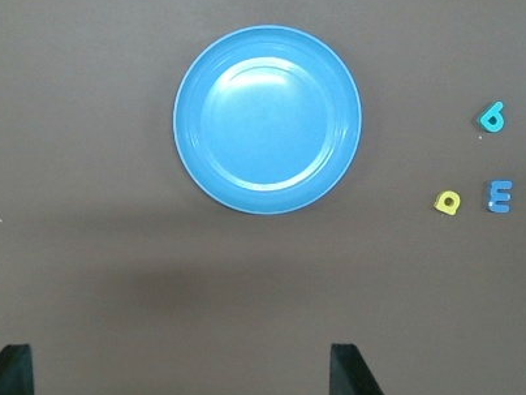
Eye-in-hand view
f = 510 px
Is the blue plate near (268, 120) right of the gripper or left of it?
right
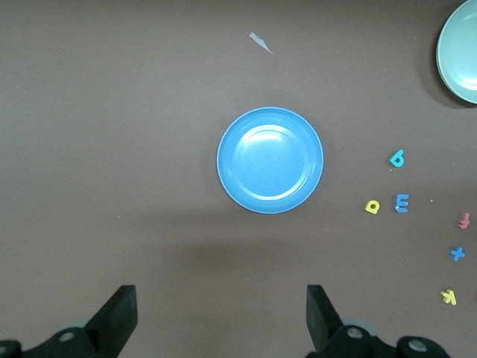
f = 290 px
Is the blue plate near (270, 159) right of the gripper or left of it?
right
